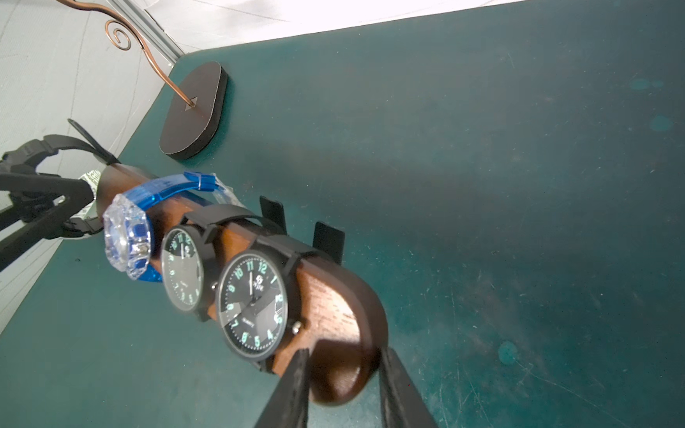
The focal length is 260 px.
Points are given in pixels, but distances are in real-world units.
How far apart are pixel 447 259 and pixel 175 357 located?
319 millimetres

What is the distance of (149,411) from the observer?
0.286 m

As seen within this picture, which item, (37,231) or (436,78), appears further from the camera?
(436,78)

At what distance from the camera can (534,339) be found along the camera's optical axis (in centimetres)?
19.4

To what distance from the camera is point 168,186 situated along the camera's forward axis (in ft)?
0.521

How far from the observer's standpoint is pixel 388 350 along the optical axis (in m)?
0.091

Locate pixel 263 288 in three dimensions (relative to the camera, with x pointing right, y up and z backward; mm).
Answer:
(-32, -28, -105)

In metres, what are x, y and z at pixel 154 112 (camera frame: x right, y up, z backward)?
(-0.436, 0.220, -0.603)

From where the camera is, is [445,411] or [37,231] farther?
[445,411]

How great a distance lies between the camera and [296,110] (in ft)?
1.346

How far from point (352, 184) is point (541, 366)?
0.223 m

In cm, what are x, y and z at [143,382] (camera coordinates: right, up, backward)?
(-23.4, -18.5, -30.5)

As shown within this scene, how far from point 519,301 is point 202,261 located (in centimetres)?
22.5

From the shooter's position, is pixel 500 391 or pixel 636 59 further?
pixel 636 59

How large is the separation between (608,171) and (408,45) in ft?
0.912

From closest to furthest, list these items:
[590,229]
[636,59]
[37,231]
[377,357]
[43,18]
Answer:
[377,357] → [37,231] → [590,229] → [636,59] → [43,18]

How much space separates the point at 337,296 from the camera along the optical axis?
95 mm

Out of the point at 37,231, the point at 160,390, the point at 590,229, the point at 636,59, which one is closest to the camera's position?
the point at 37,231

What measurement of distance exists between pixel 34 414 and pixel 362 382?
53.0 cm

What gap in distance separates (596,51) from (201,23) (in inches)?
26.69

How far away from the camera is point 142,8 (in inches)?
22.73

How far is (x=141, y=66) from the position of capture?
60.6 cm

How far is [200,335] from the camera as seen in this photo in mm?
303
